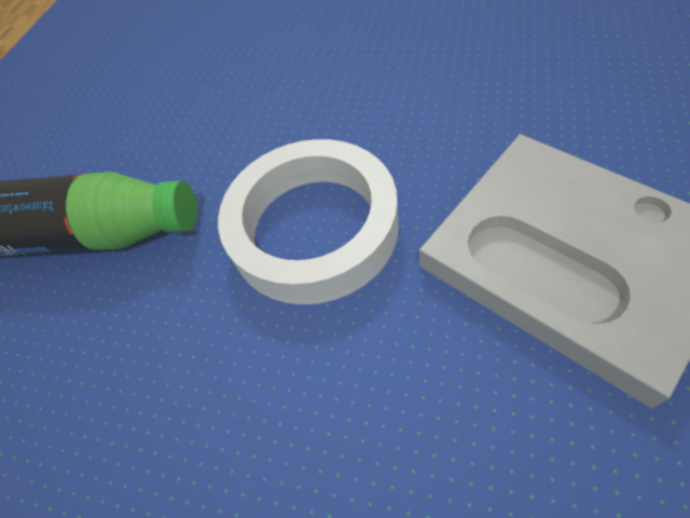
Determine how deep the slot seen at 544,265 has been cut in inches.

0.4

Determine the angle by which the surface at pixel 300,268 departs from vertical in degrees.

90

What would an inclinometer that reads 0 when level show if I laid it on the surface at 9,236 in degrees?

69

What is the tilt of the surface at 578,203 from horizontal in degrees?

0

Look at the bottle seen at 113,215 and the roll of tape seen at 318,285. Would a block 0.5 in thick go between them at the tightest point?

yes

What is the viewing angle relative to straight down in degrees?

33

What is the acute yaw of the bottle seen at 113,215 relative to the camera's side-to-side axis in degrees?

2

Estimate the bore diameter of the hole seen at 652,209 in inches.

0.7

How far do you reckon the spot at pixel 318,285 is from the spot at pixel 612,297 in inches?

5.8

